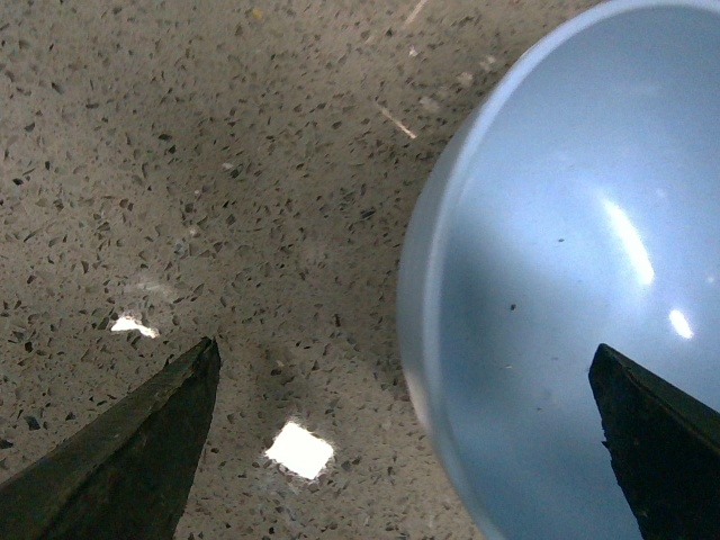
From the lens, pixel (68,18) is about 10.5 cm away.
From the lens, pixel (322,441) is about 12.3 cm away.
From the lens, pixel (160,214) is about 11.1 cm away.
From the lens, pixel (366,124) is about 12.8 cm away.
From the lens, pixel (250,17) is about 11.8 cm away.
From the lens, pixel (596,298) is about 15.1 cm away.
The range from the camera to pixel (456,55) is 13.8 cm.
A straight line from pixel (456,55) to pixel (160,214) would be 9.9 cm long.
